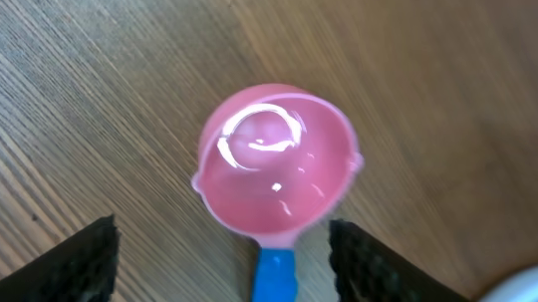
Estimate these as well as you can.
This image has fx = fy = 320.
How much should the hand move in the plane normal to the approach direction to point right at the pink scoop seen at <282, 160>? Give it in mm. You'd move 28 millimeters right and 22 millimeters down.
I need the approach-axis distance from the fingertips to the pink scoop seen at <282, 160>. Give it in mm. 75 millimeters along the approach axis.
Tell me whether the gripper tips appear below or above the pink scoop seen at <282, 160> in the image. The gripper tips appear below the pink scoop seen at <282, 160> in the image.
